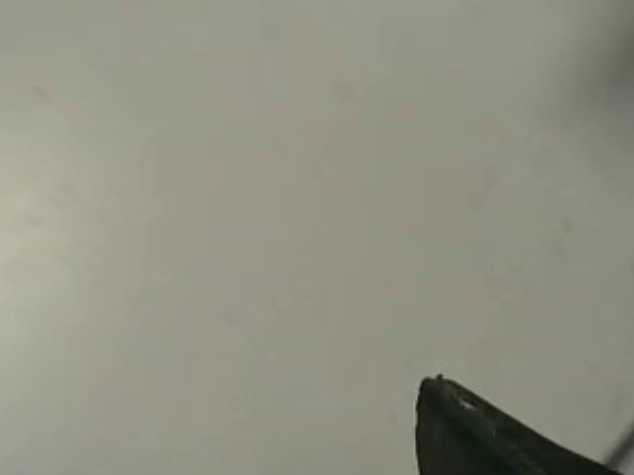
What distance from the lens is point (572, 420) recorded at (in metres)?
0.475

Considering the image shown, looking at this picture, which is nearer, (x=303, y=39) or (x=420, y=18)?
(x=303, y=39)

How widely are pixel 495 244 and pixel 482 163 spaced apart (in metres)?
0.047

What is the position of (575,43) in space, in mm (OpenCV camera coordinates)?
(155, -117, 543)

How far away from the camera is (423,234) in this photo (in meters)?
0.469

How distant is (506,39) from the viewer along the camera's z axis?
525 millimetres

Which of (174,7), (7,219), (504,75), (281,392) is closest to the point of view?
(7,219)

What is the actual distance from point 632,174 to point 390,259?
17.5 cm

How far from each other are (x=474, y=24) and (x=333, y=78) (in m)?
0.102

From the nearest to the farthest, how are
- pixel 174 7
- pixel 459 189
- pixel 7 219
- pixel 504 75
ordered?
pixel 7 219 → pixel 174 7 → pixel 459 189 → pixel 504 75

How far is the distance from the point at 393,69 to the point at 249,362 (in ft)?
0.618

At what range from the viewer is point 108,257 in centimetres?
40.0

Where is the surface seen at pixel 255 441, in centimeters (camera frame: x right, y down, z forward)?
(-3.0, 10.0, 40.5)

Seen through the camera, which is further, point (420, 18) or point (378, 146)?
point (420, 18)

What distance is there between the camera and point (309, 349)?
42.8 cm

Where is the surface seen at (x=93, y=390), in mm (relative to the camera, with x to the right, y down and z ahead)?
(-105, 72, 382)

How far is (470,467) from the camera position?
120mm

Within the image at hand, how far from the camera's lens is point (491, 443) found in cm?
11.2

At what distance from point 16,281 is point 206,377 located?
102 mm

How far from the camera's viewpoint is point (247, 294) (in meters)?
0.423

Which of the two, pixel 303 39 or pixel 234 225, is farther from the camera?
pixel 303 39

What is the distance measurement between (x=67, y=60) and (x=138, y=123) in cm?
4.7

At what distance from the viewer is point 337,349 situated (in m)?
0.433
